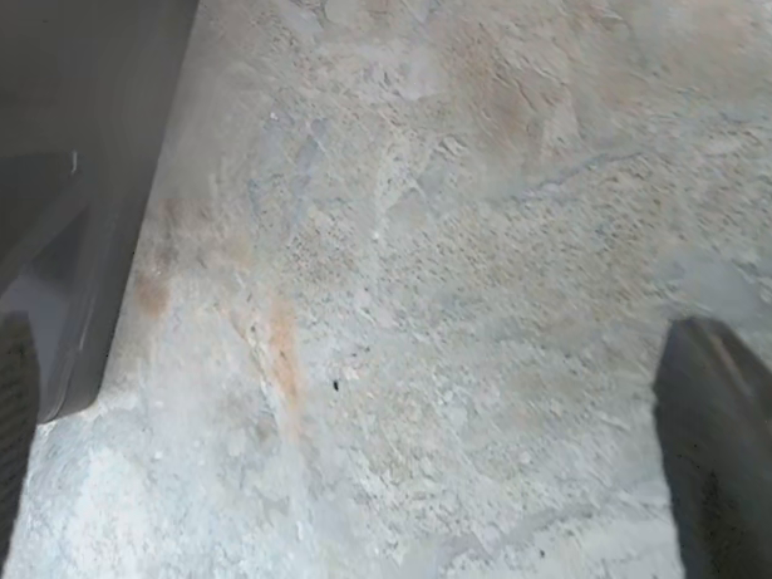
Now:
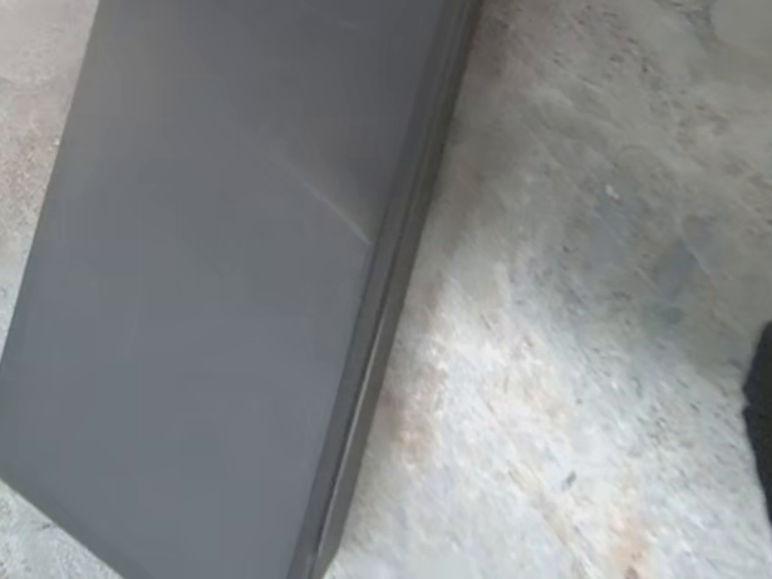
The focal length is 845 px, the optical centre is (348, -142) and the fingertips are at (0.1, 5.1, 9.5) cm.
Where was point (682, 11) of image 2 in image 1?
[310, 8]
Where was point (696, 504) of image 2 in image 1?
[318, 290]
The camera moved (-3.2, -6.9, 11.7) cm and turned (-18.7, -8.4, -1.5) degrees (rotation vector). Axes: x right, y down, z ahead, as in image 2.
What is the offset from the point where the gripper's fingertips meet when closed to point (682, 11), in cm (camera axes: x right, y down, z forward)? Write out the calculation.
Same point in image 1: (310, 8)
Lens distortion: small
With the camera's turn undone = (310, 8) rotated by (18.7, 8.4, 1.5) degrees = (435, -270)
Shift in y = -270 − 11 = -281 px
Pixels from centre = -270 − (-142) = -128 px
Depth = (focal length × move down − pixels from centre × move ahead) / shift = (845 × (-6.9) − (-128) × 11.7) / (-281) = (-5830.5 − (-1497.6)) / (-281) = -4332.9 / (-281) = 15.4 cm
Right of the camera ≈ 6.1 cm
Down from the camera ≈ 2.6 cm
From the fingertips = (right, down, depth) − fingertips = (6.1, 2.6, 15.4) − (0.1, 5.1, 9.5) = (6.0, -2.5, 5.9) cm
Between the fingers? no
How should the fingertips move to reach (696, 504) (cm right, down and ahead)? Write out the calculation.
Same point in image 1: (318, 290)
Lens distortion: small
With the camera's turn undone = (318, 290) rotated by (18.7, 8.4, 1.5) degrees = (433, -16)
Shift in y = -16 − 504 = -520 px
Pixels from centre = -16 − (-142) = 126 px
Depth = (focal length × move down − pixels from centre × move ahead) / shift = (845 × (-6.9) − 126 × 11.7) / (-520) = (-5830.5 − 1474.2) / (-520) = -7304.7 / (-520) = 14.0 cm
Right of the camera ≈ 5.8 cm
Down from the camera ≈ 10.0 cm
From the fingertips = (right, down, depth) − fingertips = (5.8, 10.0, 14.0) − (0.1, 5.1, 9.5) = (5.7, 4.9, 4.5) cm
Between the fingers? no
